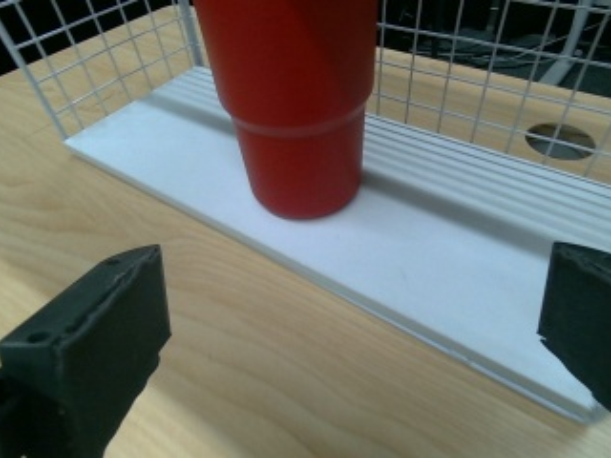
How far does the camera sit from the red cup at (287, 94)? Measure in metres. That's 0.202 meters.
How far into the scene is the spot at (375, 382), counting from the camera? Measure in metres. I'd estimate 0.199 meters.
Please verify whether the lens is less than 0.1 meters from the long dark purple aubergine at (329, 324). I can't spot any long dark purple aubergine.
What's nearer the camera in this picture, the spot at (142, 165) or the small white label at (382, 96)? The camera can't see the small white label from here.
